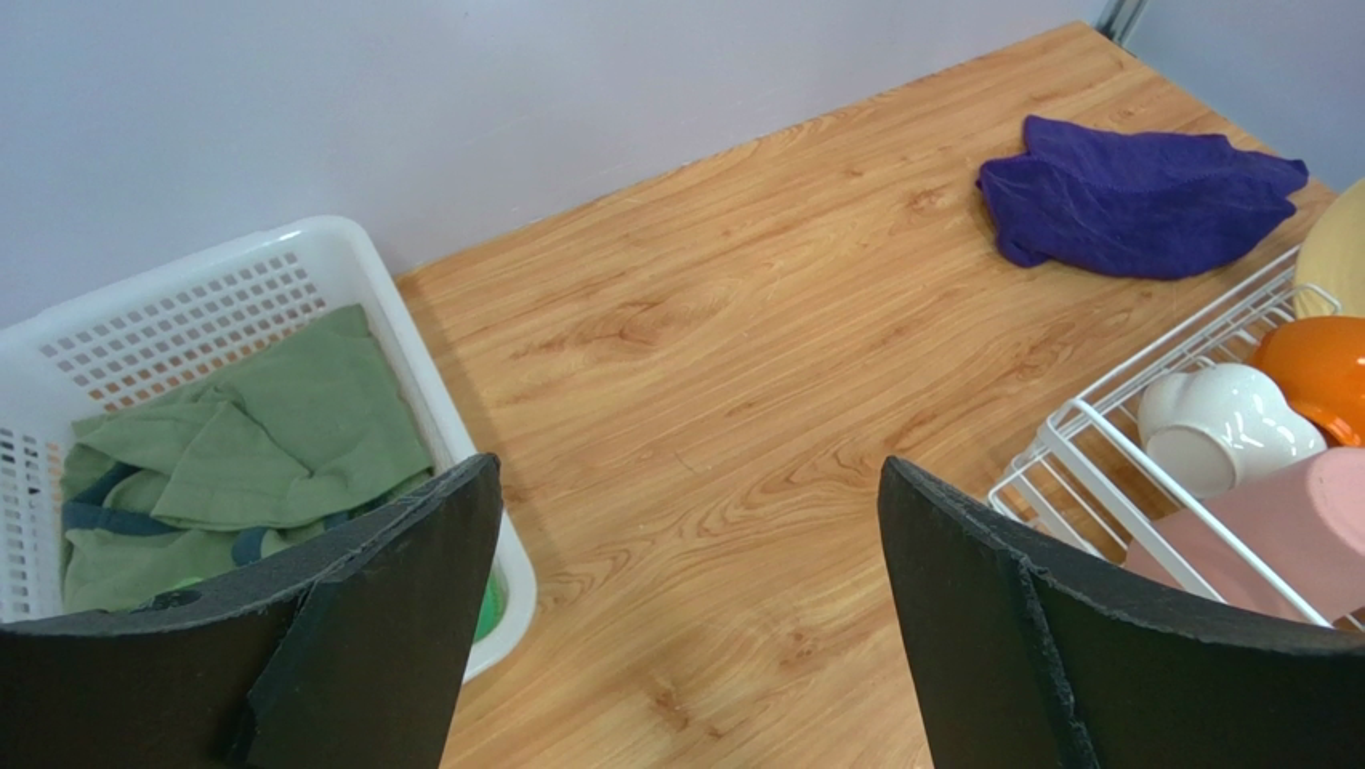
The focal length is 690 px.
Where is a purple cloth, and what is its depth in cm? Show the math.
Position in the image: (1120, 204)
Edge pixels: (979, 186), (1285, 218)
Size in pixels = √((1285 - 979)² + (218 - 186)²) = 308 px
True size ≈ 26.1 cm
Distance from the camera = focal length × true size / size in pixels = 690 × 26.1 / 308 = 58.5 cm
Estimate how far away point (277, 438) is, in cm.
45.4
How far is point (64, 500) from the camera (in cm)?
43.8
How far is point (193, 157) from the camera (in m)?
0.442
